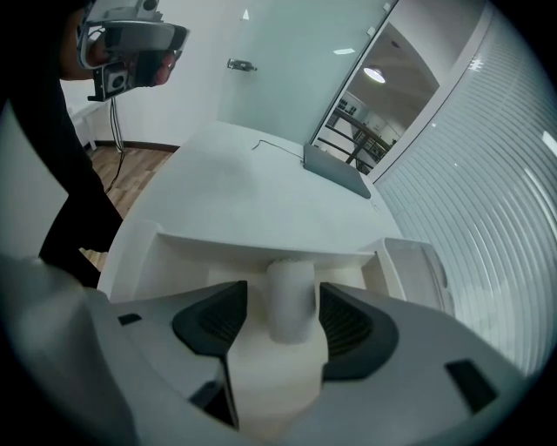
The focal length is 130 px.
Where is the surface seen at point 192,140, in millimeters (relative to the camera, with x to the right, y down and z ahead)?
(-188, -169, 223)

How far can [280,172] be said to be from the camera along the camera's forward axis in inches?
9.68

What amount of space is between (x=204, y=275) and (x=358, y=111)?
455.4cm

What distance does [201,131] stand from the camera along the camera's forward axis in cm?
25.6

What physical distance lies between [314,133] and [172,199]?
1.416m

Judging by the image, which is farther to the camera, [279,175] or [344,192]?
[344,192]

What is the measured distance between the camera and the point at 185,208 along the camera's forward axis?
5.55 inches

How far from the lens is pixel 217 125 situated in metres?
0.297

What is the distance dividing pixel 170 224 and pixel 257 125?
130.5cm

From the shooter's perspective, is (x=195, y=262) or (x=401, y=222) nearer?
(x=195, y=262)

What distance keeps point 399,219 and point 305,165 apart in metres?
0.345

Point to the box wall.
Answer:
[253,253]

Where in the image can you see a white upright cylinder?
(289,292)

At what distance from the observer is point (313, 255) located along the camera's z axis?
0.387 ft

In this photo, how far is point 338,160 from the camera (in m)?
0.382

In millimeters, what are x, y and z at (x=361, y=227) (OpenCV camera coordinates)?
(160, 15, 237)

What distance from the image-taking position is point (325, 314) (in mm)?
80

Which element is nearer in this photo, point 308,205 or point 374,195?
point 308,205

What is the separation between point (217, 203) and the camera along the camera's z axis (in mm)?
161
